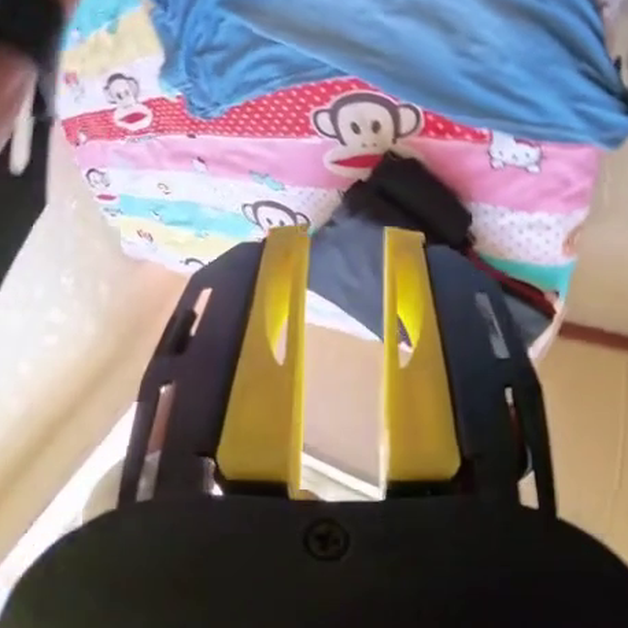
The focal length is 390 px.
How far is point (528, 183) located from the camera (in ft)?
1.849

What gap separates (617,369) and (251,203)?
6.047ft

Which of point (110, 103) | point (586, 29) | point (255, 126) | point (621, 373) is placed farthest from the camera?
point (621, 373)

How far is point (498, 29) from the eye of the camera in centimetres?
39.5

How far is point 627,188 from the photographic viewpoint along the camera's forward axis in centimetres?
100.6

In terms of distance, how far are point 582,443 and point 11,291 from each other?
8.554 ft

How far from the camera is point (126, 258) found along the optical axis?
6.358ft

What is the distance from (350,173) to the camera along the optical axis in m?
0.777

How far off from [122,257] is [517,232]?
189.2 cm

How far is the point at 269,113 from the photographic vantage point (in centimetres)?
75.6

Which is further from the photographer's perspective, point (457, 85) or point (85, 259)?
point (85, 259)

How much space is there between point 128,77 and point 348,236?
2.727ft

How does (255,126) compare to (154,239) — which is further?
(154,239)

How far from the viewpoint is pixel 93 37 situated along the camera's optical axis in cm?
85.9

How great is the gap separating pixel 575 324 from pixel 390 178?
1.589 meters

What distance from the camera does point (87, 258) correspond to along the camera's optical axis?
1731 mm

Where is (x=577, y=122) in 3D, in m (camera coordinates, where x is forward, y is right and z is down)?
(0.429, 0.384, -0.263)

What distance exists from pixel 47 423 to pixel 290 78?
207.9 centimetres

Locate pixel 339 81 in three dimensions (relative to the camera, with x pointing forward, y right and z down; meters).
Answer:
(0.616, 0.042, -0.419)

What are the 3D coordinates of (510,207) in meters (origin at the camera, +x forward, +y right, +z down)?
(0.622, 0.356, -0.182)

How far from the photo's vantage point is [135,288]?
2.058 meters

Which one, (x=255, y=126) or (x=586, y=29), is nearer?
(x=586, y=29)

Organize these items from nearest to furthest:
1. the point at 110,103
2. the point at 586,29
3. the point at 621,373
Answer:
the point at 586,29
the point at 110,103
the point at 621,373
